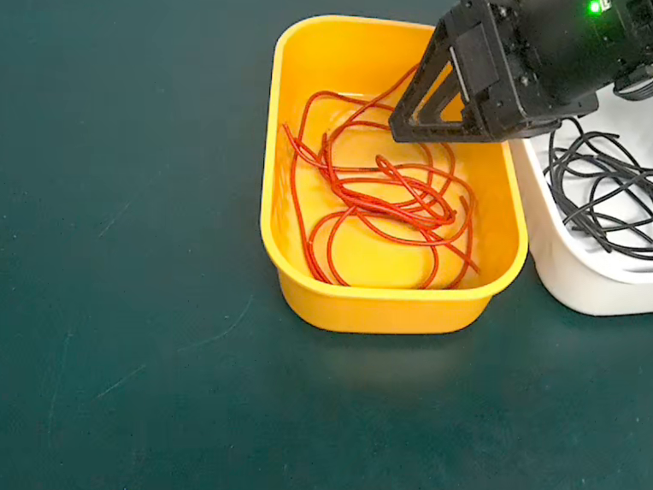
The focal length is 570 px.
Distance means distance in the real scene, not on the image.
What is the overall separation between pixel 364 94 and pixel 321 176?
0.093m

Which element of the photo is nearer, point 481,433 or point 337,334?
point 481,433

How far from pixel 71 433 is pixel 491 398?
0.247 m

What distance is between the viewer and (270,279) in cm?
40.1

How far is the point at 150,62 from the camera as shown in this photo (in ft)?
1.725

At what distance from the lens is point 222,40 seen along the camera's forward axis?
1.799 ft

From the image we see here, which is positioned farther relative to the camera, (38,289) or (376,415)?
(38,289)

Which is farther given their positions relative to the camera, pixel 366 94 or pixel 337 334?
pixel 366 94

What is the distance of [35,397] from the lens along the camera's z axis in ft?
1.151

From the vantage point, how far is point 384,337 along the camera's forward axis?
37.7 centimetres

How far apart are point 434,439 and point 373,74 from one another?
0.945 feet

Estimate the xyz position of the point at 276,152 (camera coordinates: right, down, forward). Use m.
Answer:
(-0.029, -0.055, 0.385)

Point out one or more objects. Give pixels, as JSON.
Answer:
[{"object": "red cable", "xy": [379, 191]}, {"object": "black cable", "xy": [620, 191]}]

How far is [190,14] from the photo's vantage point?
1.862 feet

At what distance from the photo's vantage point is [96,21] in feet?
1.810

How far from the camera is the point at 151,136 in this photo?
475 millimetres

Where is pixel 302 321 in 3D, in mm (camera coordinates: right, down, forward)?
(-13, 48, 383)

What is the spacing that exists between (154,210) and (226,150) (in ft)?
0.241
